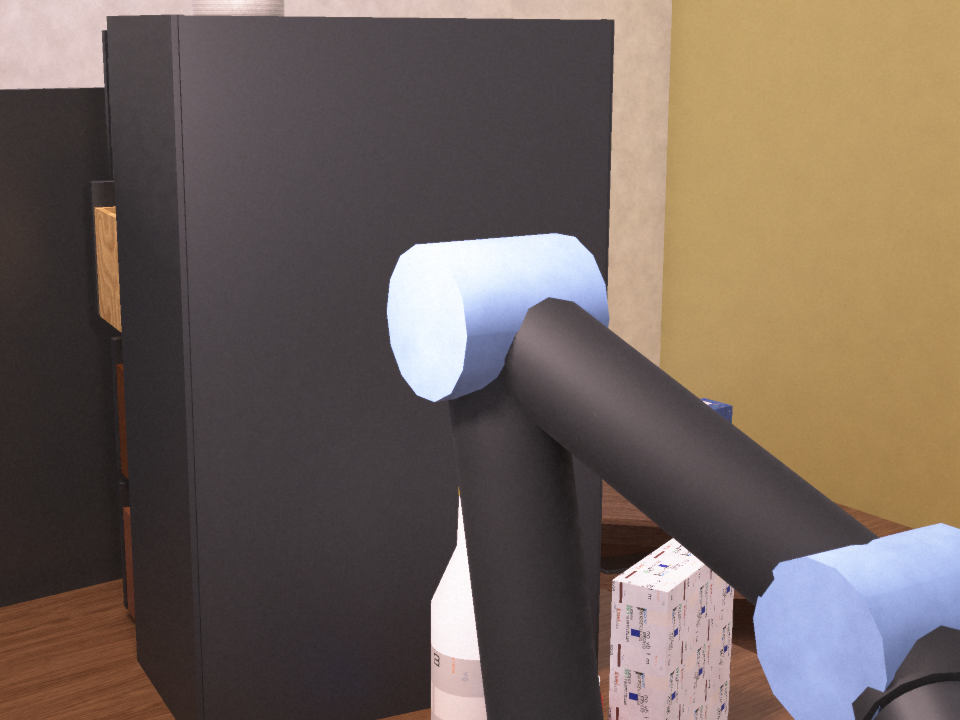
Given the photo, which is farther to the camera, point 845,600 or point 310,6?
point 310,6

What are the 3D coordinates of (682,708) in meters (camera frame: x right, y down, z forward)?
(0.185, 0.318, 1.343)

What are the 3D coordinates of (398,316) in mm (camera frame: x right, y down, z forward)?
(-58, -31, 1042)

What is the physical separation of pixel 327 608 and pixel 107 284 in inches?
18.74

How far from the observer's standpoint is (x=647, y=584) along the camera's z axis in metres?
1.296

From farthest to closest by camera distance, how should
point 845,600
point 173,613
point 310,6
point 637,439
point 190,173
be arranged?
point 310,6 > point 173,613 > point 190,173 > point 637,439 > point 845,600

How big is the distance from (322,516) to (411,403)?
13.6 centimetres

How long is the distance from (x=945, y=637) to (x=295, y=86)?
73.6cm

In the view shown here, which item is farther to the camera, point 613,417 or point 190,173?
point 190,173

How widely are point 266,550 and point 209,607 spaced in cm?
7.3

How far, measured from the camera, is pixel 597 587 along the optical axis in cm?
154.9

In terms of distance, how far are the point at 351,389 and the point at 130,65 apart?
0.366m

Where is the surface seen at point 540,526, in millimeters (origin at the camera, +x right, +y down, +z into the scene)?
(41, 114, 1005)

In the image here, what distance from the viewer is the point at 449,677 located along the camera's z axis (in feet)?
4.091

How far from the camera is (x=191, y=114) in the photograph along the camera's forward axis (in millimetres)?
1254

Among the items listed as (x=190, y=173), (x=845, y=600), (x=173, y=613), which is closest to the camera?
(x=845, y=600)

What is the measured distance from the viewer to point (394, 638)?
4.745ft

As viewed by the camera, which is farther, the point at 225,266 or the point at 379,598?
the point at 379,598

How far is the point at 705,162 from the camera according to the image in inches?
212.02

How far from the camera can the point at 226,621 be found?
1.362 meters

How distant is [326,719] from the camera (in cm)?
143.0

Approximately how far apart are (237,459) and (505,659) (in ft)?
1.369

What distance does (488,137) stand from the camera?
4.540ft
